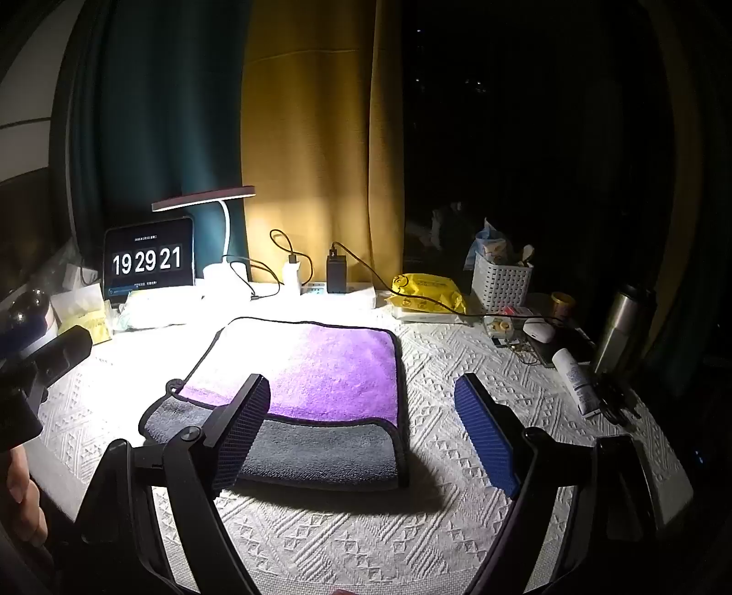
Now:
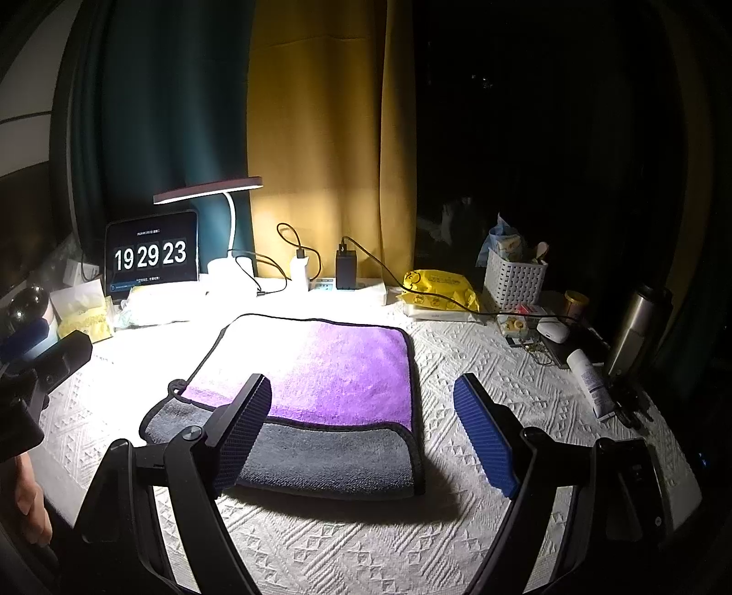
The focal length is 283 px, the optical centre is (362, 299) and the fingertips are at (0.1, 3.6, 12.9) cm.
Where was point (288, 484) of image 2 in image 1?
[279, 475]
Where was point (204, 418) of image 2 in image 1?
[201, 416]
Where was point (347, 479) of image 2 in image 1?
[334, 470]
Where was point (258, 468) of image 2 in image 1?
[251, 461]
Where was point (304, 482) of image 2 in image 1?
[294, 473]
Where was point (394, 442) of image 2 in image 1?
[379, 436]
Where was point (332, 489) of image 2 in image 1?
[320, 480]
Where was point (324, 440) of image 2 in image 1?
[314, 435]
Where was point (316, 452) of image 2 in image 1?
[306, 446]
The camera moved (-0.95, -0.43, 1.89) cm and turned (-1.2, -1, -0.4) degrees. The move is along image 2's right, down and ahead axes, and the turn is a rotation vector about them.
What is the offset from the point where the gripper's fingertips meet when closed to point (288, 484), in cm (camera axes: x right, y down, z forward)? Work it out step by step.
In image 1: (279, 475)
Lens distortion: too large to triangulate
Estimated depth ≈ 20.2 cm
Right of the camera ≈ -6.5 cm
Down from the camera ≈ 16.1 cm
Offset = (right, down, depth) - fingertips = (-6.5, 16.1, 20.2) - (0.1, 3.6, 12.9) = (-6.6, 12.5, 7.3) cm
Between the fingers? no
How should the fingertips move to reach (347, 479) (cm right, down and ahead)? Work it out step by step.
In image 1: (334, 470)
Lens distortion: too large to triangulate
Estimated depth ≈ 20.7 cm
Right of the camera ≈ -1.4 cm
Down from the camera ≈ 15.5 cm
Offset = (right, down, depth) - fingertips = (-1.4, 15.5, 20.7) - (0.1, 3.6, 12.9) = (-1.5, 11.9, 7.8) cm
Between the fingers? no
